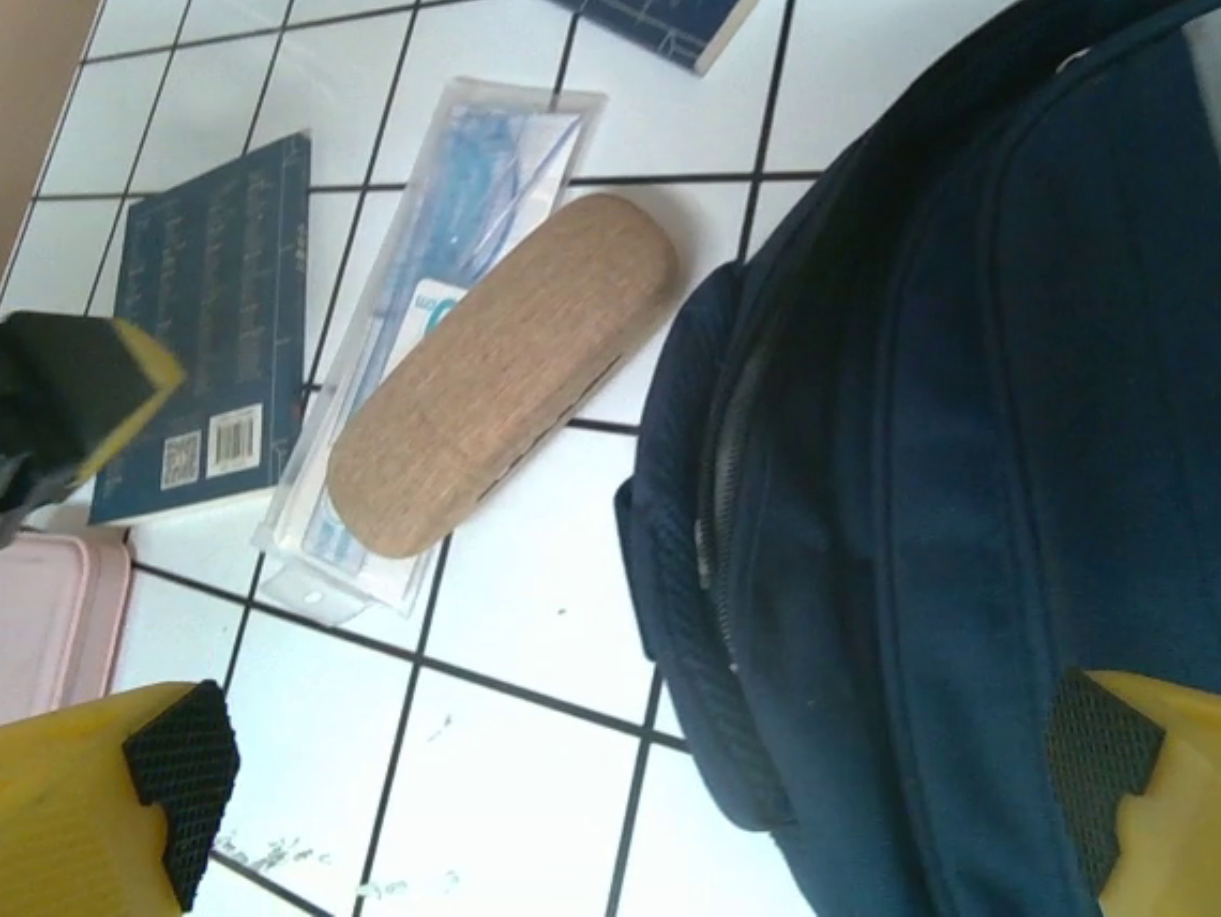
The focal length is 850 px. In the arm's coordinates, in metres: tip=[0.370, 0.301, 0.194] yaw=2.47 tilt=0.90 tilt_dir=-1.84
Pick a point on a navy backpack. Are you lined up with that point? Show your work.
Navy backpack: pixel (969, 446)
Going straight down, the gripper lands at: (865, 714)
Gap right in the picture ≈ 0.030 m
Gap up in the picture ≈ 0.060 m
Picture right, in the arm's axes = (cos(yaw), sin(yaw)) = (cos(2.47), sin(2.47)) = (-0.783, 0.622)
Picture up, in the arm's axes = (-sin(yaw), cos(yaw)) = (-0.622, -0.783)
Move = gap right × picture right + gap up × picture up = 0.030 × (-0.783, 0.622) + 0.060 × (-0.622, -0.783) = (-0.061, -0.028) m
Goal = tip + move = (0.370, 0.301) + (-0.061, -0.028) = (0.309, 0.273) m
Distance to move = √((-0.061)² + (-0.028)²) = 0.067 m
Lined up (within 0.02 m)? 0.067 ≥ 0.02, so no
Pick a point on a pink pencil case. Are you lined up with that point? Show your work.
Pink pencil case: pixel (35, 643)
Going straight down, the gripper lands at: (865, 714)
Gap right in the picture ≈ -0.380 m
Gap up in the picture ≈ 0.036 m
Picture right, in the arm's axes = (cos(yaw), sin(yaw)) = (cos(2.47), sin(2.47)) = (-0.783, 0.622)
Picture up, in the arm's axes = (-sin(yaw), cos(yaw)) = (-0.622, -0.783)
Move = gap right × picture right + gap up × picture up = -0.380 × (-0.783, 0.622) + 0.036 × (-0.622, -0.783) = (0.275, -0.265) m
Goal = tip + move = (0.370, 0.301) + (0.275, -0.265) = (0.645, 0.036) m
Distance to move = √(0.275² + (-0.265)²) = 0.382 m
Lined up (within 0.02 m)? 0.382 ≥ 0.02, so no
